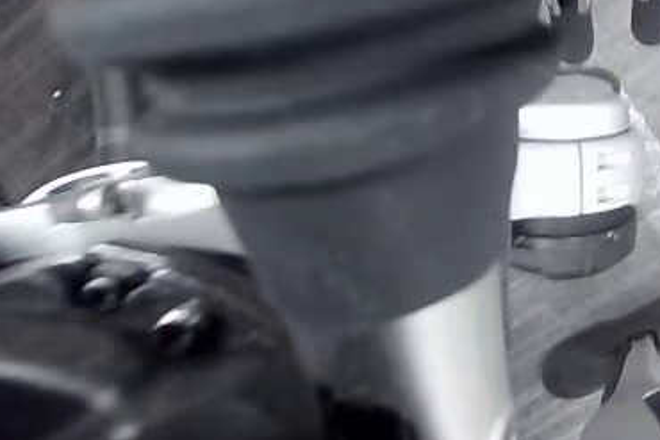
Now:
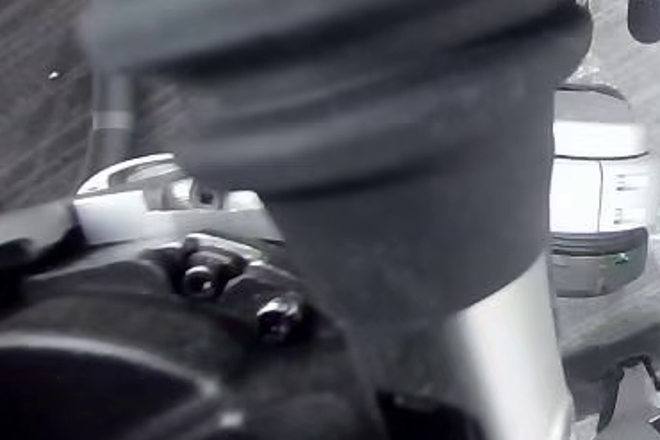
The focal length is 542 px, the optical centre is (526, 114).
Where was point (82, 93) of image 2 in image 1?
[85, 111]
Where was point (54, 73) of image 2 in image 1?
[56, 93]
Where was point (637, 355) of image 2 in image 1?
[645, 328]
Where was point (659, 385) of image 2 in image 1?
out of view
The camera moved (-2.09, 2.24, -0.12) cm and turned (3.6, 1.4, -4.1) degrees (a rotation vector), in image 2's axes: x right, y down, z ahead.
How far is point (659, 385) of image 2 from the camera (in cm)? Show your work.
Same point in image 1: out of view, so can't triangulate
Estimated depth ≈ 57.8 cm
